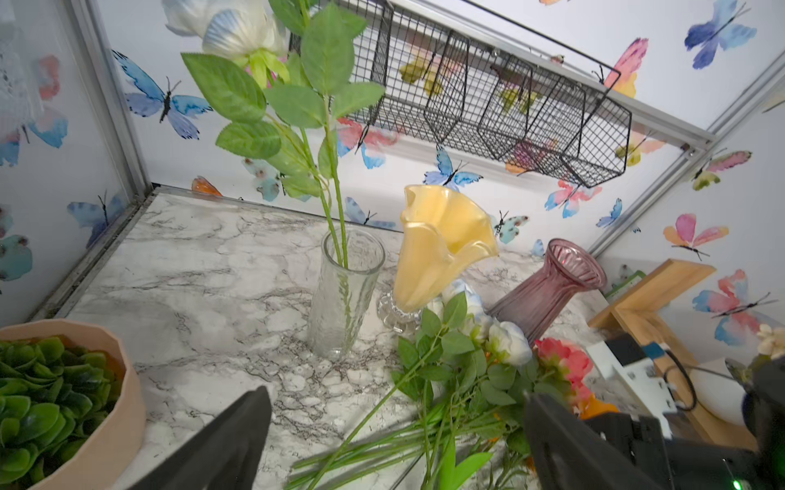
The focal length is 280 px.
> Relative to the gripper in the camera image, which side does the yellow vase occupy, right or left?
right
> To get the tan pot at column 94, row 468 centred in the shot as soon as possible, should the camera turn left or right?
left
